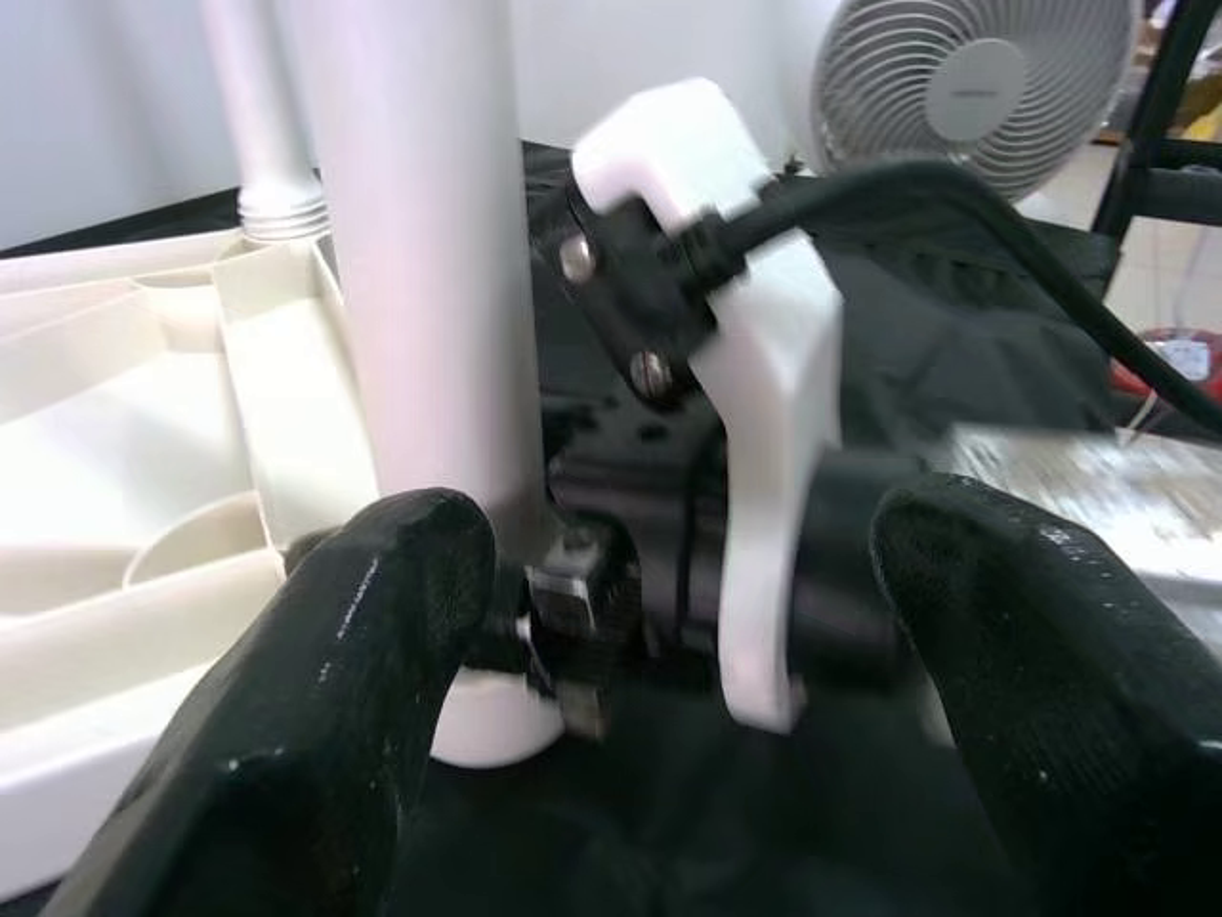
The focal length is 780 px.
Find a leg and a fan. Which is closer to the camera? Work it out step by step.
Leg: pixel (413, 251), depth: about 12.1 cm
Fan: pixel (974, 85), depth: about 49.9 cm
Compare the depths: 12.1 < 49.9
Closer to the camera: leg
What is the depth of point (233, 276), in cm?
31.5
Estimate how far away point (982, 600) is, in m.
0.077
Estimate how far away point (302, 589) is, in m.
0.069
